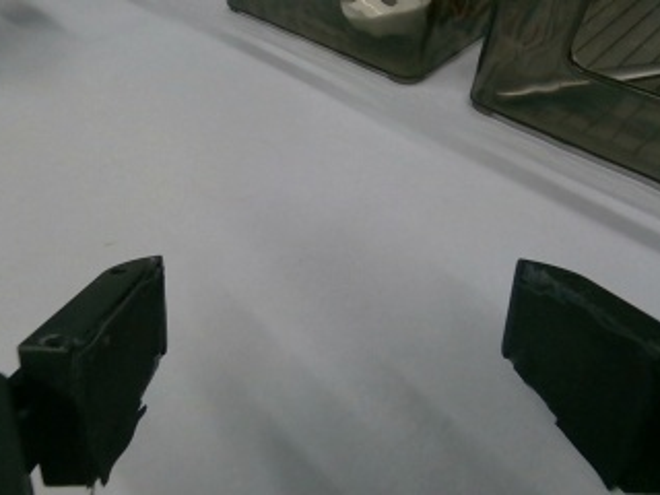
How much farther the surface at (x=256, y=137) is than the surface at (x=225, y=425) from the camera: 0.080 meters.
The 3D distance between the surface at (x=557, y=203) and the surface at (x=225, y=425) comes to 0.140 meters.
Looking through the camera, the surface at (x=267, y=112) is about 0.212 meters away.
